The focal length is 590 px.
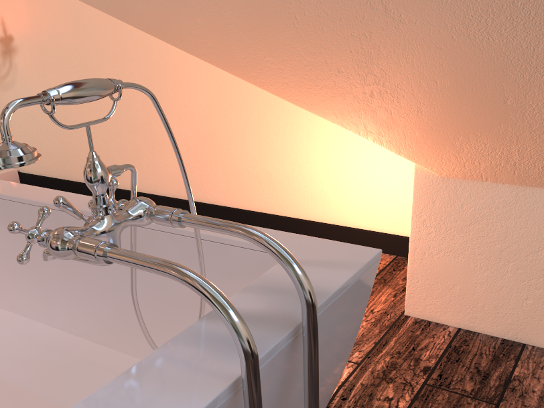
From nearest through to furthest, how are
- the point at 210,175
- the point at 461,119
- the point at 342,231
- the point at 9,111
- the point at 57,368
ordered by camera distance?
the point at 9,111 → the point at 57,368 → the point at 461,119 → the point at 342,231 → the point at 210,175

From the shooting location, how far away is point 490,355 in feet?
6.44

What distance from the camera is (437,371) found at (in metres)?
1.89

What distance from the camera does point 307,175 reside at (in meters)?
2.88

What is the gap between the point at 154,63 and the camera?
3.16m

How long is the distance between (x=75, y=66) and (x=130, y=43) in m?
0.49

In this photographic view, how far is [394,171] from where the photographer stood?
264cm

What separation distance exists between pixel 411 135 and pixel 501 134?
0.26 m

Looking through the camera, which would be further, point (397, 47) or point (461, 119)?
point (461, 119)

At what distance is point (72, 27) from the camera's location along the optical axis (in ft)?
11.1

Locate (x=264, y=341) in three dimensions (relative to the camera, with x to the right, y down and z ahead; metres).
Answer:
(-0.01, 0.20, 0.84)

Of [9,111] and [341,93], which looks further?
[341,93]

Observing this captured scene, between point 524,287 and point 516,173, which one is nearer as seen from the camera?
point 516,173

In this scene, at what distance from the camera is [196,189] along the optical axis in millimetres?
3292

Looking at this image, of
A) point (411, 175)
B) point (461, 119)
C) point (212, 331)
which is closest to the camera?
point (212, 331)

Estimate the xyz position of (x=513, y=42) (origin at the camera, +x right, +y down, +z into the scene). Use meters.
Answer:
(0.56, -0.37, 1.41)

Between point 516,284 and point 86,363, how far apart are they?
1.37 metres

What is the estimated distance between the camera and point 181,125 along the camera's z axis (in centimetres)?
319

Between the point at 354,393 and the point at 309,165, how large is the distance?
4.31ft

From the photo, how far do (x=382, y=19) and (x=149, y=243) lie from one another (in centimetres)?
79

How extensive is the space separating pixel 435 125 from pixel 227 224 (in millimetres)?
1075

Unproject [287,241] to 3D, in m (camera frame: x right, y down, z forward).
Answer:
(0.03, 0.08, 1.20)

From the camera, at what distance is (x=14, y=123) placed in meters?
3.96
